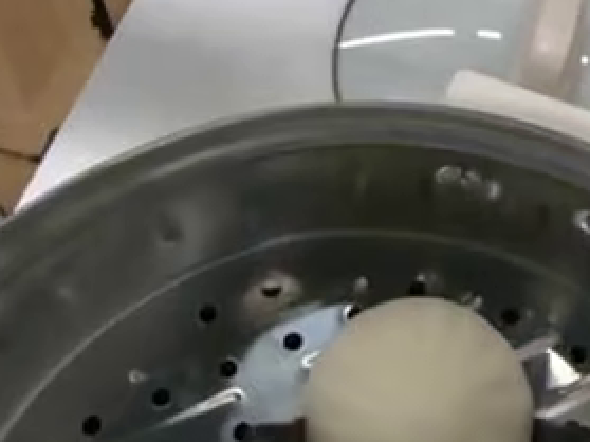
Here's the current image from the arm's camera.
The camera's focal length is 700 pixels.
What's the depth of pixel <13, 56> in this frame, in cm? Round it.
150 centimeters.
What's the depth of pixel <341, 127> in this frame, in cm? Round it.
21 centimeters.
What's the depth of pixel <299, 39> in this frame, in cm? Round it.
50 centimeters.
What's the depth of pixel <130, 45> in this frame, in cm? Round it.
51 centimeters.
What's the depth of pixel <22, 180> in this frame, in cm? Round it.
136 centimeters.
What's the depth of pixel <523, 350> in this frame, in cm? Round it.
23 centimeters.
